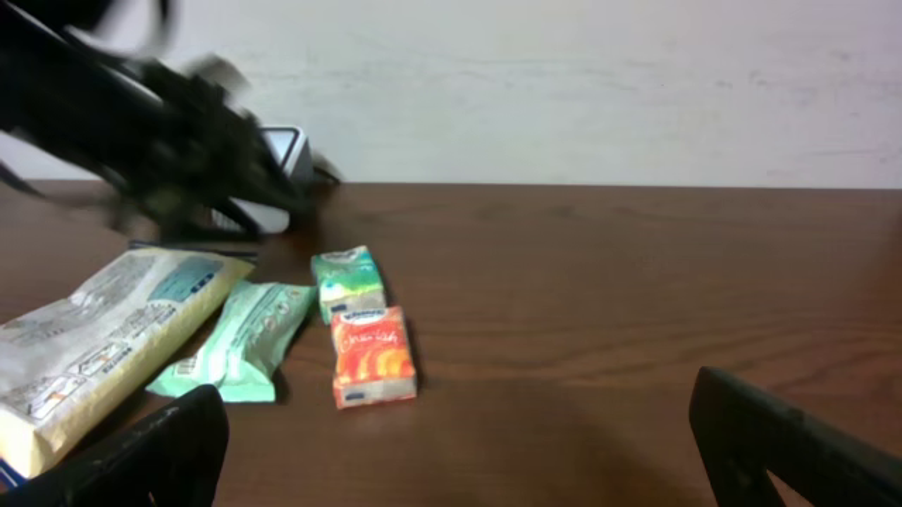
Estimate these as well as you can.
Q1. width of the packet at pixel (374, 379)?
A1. 1.8 inches

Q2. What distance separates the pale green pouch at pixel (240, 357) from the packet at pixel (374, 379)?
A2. 3.5 inches

